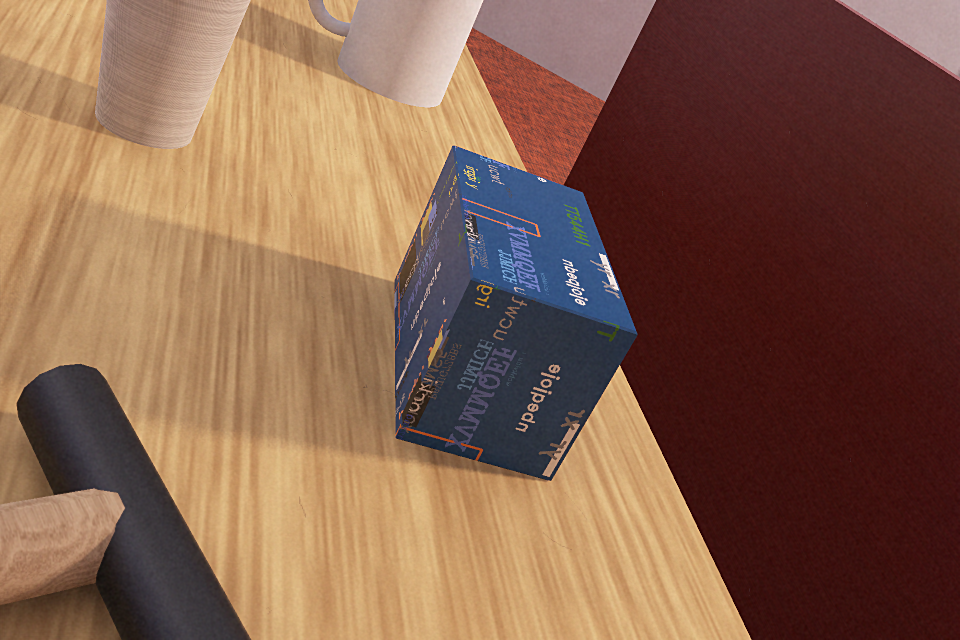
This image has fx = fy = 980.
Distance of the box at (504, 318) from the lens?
Around 34.7 centimeters.
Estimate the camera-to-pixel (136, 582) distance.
Estimated at 24.6 centimeters.
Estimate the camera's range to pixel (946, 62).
Estimated at 311.2 centimeters.
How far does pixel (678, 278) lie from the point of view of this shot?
Its depth is about 113.6 centimeters.
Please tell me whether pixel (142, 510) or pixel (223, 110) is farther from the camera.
It would be pixel (223, 110).
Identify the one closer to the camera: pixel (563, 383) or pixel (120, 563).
It looks like pixel (120, 563) is nearer.
